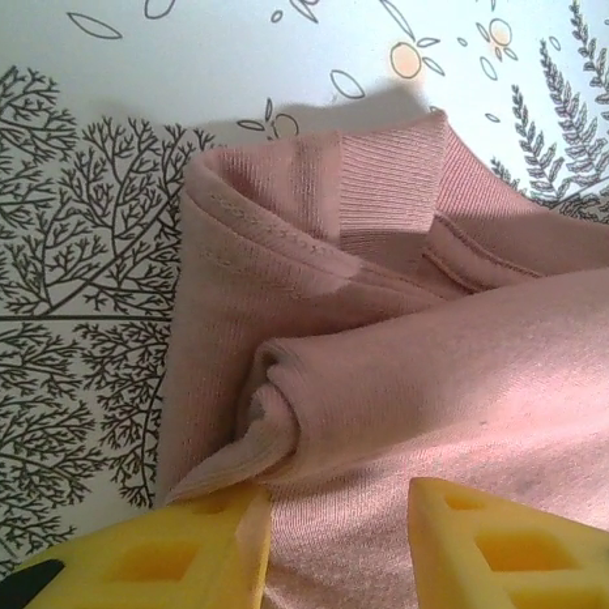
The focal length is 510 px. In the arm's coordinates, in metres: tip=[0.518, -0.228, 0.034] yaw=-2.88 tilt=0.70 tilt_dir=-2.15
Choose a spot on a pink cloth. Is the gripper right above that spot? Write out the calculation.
Pink cloth: pixel (391, 320)
Going straight down, the gripper lands at: (330, 496)
Offset right in the image ≈ 0.008 m
Offset up in the image ≈ 0.033 m
Image right, in the arm's axes = (cos(yaw), sin(yaw)) = (cos(-2.88), sin(-2.88)) = (-0.966, -0.259)
Image up, in the arm's axes = (-sin(yaw), cos(yaw)) = (0.259, -0.966)
Move = offset right × image right + offset up × image up = 0.008 × (-0.966, -0.259) + 0.033 × (0.259, -0.966) = (0.001, -0.034) m
Target = tip + move = (0.518, -0.228) + (0.001, -0.034) = (0.519, -0.262) m
Length of the move = √(0.001² + (-0.034)²) = 0.034 m
Lined up (within 0.02 m)? 0.034 ≥ 0.02, so no
